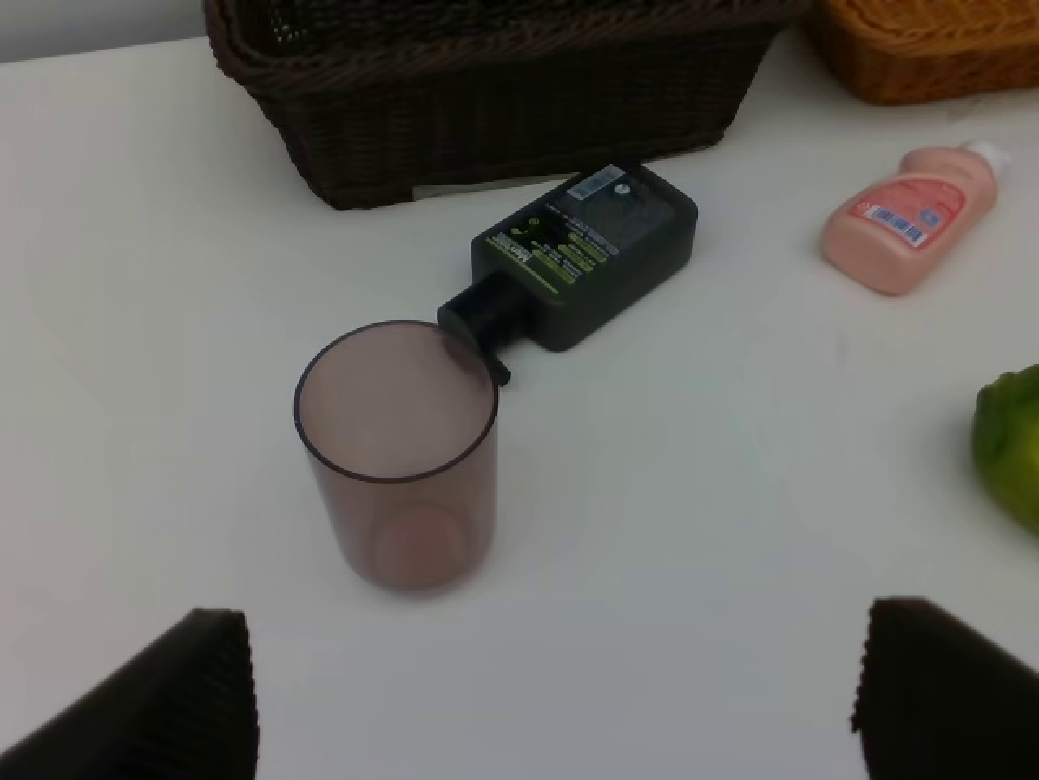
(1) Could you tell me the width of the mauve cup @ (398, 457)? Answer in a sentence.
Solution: I'd say 64 mm.
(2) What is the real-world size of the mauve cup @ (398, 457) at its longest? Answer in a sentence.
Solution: I'd put the mauve cup @ (398, 457) at 105 mm.
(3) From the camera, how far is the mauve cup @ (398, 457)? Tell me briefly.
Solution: 392 mm, roughly.
